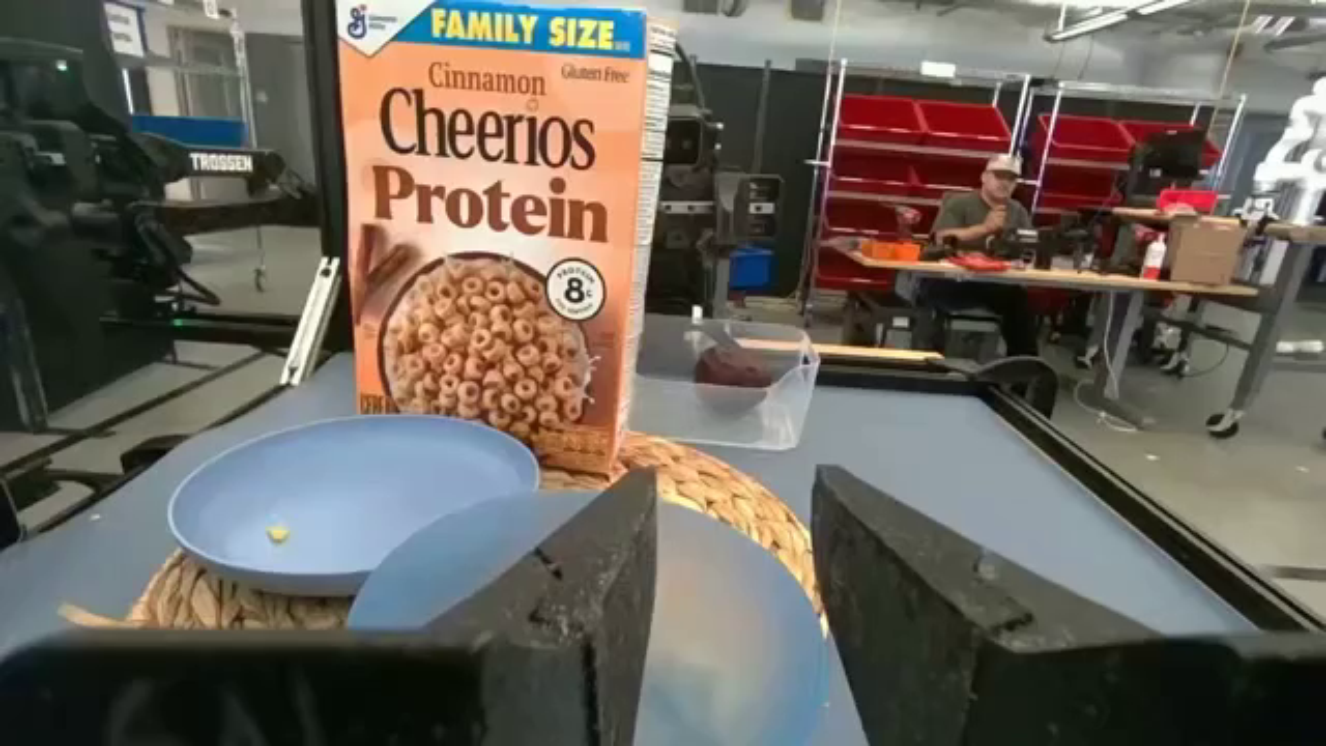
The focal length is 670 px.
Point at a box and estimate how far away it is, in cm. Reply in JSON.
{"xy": [1204, 239], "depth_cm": 283.7}
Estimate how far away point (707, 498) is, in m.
0.47
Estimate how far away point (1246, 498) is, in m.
2.45
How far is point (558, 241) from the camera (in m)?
0.42
